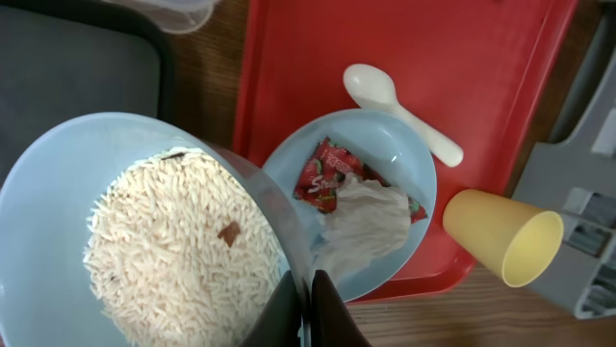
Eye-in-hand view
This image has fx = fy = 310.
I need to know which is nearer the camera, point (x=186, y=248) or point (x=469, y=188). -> point (x=186, y=248)
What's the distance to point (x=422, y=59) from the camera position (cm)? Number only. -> 26.9
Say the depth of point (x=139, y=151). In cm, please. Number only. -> 13.0
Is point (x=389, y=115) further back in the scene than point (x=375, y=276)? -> no
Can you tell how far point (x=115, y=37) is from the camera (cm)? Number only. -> 18.6
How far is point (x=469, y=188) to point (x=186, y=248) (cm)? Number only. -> 31.3
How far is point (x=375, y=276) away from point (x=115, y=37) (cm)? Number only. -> 29.1
